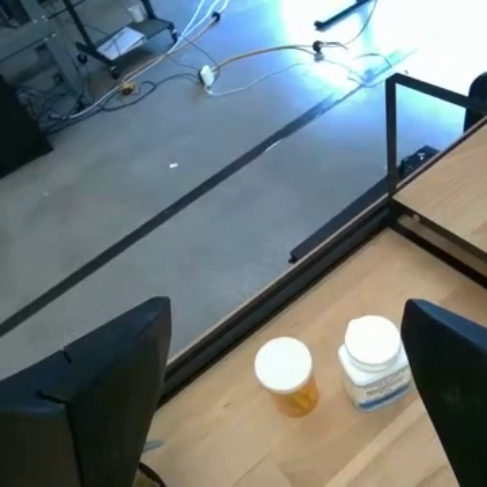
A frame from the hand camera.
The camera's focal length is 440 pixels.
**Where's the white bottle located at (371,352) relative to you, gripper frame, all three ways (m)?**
0.077 m right, 0.119 m down and 0.169 m forward

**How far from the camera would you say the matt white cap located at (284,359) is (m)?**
about 0.340 m

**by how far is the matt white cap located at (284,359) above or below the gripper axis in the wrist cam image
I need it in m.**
0.142 m down

